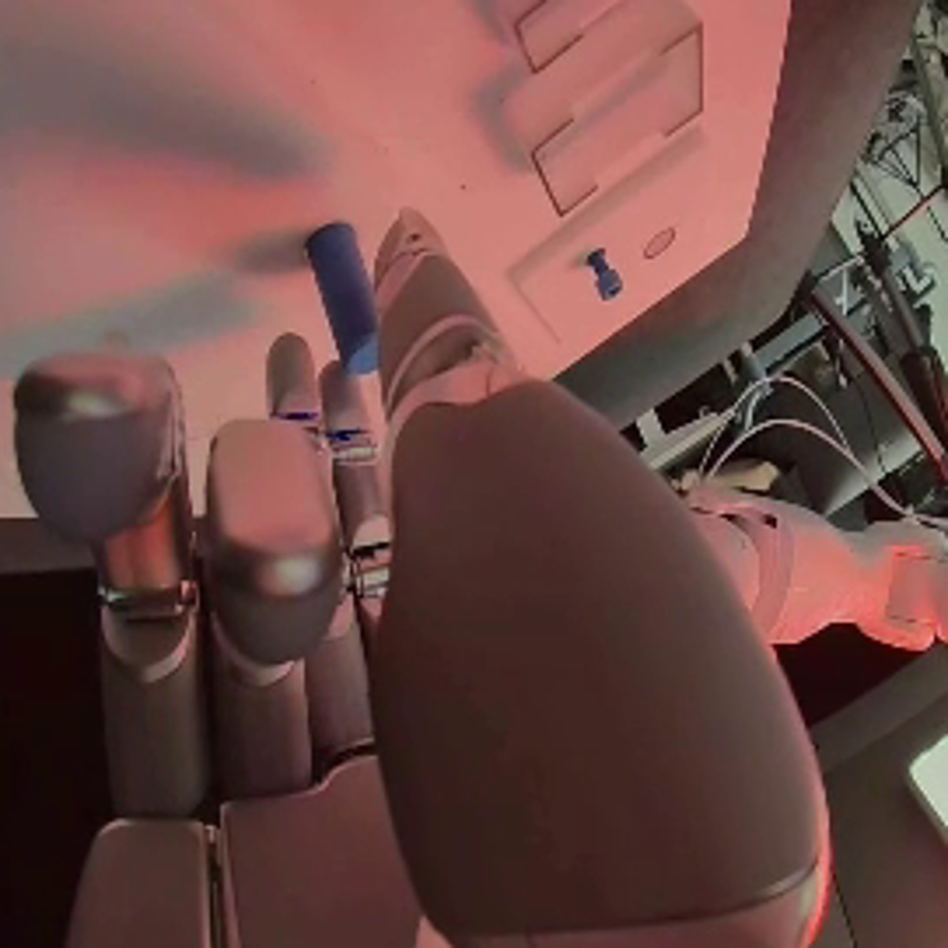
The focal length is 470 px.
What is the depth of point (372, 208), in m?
0.152
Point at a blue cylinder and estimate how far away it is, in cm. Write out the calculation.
Position in the image: (334, 257)
Endpoints: (326, 225), (371, 372)
Apparent size = sqrt((371 - 326)**2 + (372 - 225)**2) = 154 px
Physical size ~ 4.3 cm
Distance = focal length * physical size / apparent size = 470 * 4.3 / 154 = 13.1 cm
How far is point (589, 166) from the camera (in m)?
0.154
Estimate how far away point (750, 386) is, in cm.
123.7
